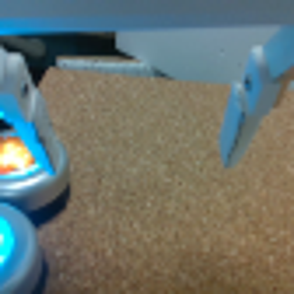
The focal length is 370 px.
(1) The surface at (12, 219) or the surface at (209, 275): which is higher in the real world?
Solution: The surface at (12, 219) is higher.
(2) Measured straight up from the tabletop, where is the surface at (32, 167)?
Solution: It's 40 mm up.
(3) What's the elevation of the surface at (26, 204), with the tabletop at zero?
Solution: Its height is 22 mm.
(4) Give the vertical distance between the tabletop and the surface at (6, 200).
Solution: It's 28 mm up.
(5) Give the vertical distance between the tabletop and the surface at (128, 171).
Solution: It's 0 mm up.
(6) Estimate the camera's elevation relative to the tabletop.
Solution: The camera is at 198 mm.
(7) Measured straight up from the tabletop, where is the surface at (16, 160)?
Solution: Its height is 41 mm.
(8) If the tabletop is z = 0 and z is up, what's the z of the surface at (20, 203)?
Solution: Its height is 24 mm.
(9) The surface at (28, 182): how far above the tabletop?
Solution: Its height is 36 mm.
